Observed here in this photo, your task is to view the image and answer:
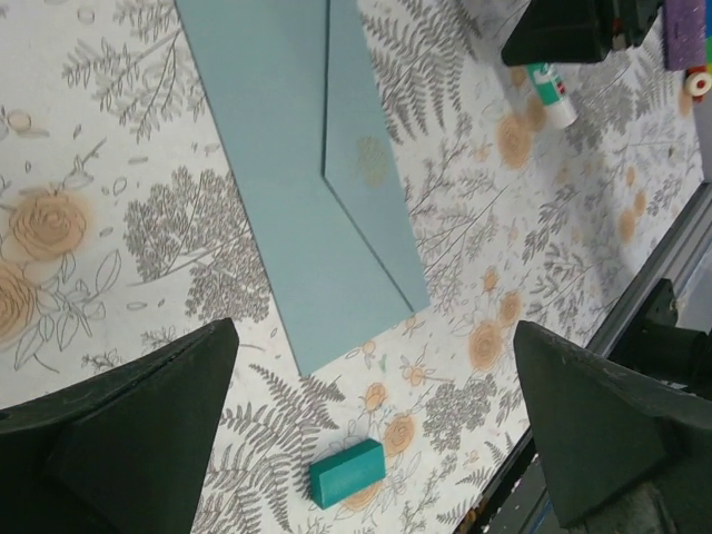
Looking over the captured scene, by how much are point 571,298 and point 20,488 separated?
47.5cm

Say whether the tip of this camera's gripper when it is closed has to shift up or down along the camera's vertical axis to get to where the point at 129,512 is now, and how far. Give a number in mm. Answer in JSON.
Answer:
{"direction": "down", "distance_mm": 24}

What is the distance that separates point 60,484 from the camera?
7.0cm

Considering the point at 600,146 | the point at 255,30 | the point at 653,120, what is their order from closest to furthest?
the point at 255,30 → the point at 600,146 → the point at 653,120

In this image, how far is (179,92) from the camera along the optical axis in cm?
24.0

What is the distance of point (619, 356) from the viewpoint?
51.6cm

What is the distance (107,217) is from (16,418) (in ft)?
0.55

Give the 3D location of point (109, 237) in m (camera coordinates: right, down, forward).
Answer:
(-0.114, -0.014, 0.226)

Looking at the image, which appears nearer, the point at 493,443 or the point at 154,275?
the point at 154,275

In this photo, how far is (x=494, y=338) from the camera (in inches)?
15.54

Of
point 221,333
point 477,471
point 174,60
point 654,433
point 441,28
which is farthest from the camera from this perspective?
point 477,471

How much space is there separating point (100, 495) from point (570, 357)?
9.5 centimetres

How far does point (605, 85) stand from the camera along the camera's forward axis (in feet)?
1.56

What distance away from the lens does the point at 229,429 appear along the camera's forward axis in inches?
10.45

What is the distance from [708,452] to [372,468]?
27.5 centimetres

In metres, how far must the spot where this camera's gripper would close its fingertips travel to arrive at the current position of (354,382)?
0.17

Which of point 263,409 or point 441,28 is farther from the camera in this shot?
point 441,28

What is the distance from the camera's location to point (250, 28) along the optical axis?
0.26 meters

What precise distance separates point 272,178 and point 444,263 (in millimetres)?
149

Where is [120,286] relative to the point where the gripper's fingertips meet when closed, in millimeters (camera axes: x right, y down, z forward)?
(-116, -11, 81)

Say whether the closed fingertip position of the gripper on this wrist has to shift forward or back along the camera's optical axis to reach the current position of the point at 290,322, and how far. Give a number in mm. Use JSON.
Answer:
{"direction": "forward", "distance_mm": 133}

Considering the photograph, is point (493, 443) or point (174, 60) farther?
point (493, 443)

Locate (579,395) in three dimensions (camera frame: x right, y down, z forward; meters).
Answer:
(0.047, 0.027, 0.098)

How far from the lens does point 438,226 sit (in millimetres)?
350

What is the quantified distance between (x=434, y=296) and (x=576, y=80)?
0.872 feet

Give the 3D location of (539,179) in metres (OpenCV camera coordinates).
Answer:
(0.163, -0.078, 0.418)

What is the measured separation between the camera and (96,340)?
0.739ft
